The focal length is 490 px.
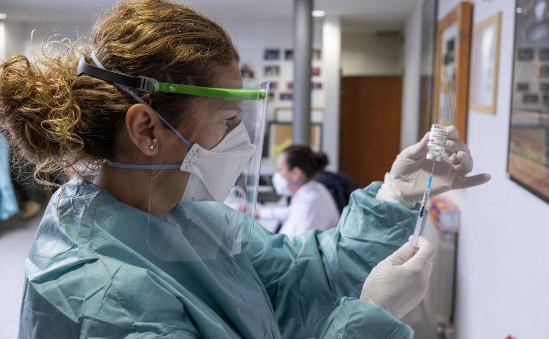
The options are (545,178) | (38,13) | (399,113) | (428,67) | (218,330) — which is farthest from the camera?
(399,113)

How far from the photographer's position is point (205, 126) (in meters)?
1.02

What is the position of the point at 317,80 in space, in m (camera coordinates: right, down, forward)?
(0.59, -1.23, 6.79)

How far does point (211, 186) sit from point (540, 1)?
113cm

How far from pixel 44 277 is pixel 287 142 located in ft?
19.2

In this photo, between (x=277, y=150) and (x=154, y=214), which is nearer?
(x=154, y=214)

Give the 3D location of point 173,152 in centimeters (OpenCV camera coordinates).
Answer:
(-21, -3, 101)

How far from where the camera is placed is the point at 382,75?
26.6ft

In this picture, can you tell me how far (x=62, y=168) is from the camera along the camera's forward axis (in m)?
1.08

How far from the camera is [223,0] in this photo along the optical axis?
5125 mm

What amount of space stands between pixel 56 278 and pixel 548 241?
1307 millimetres

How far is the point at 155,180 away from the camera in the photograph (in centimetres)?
102

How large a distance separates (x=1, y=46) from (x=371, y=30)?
5.43 m

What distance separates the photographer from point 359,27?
25.1ft

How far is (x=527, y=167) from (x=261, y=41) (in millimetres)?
5514

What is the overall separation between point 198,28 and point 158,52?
0.35 ft

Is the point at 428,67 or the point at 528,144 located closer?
the point at 528,144

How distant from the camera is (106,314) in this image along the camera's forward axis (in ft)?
2.63

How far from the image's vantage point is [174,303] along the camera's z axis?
0.85 metres

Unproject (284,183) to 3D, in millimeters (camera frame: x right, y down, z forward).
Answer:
(76, 110, 3762)

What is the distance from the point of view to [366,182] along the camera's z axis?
7.97 m

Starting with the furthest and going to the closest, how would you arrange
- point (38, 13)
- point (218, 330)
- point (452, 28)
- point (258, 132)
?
point (38, 13) → point (452, 28) → point (258, 132) → point (218, 330)

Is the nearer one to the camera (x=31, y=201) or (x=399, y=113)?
(x=31, y=201)
